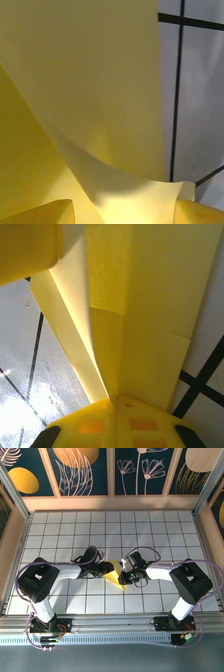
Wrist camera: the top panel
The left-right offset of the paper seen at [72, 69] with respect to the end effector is 1.8cm left.
